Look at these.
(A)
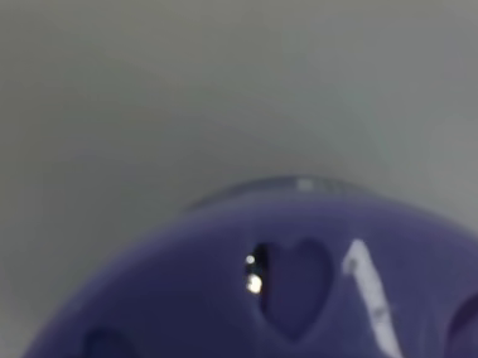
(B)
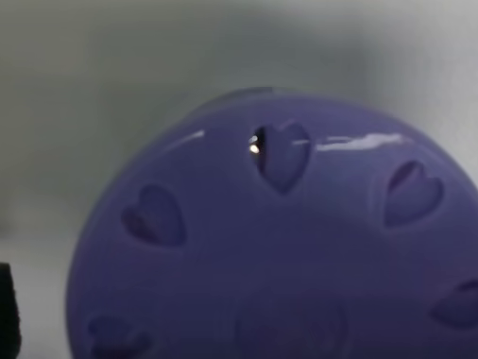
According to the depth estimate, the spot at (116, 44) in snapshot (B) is fourteen centimetres from the camera.
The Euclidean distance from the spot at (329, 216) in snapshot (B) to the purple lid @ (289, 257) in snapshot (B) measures one centimetre.
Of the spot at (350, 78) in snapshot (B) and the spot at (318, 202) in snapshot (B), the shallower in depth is the spot at (318, 202) in snapshot (B).
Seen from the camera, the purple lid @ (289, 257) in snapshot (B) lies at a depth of nine centimetres.
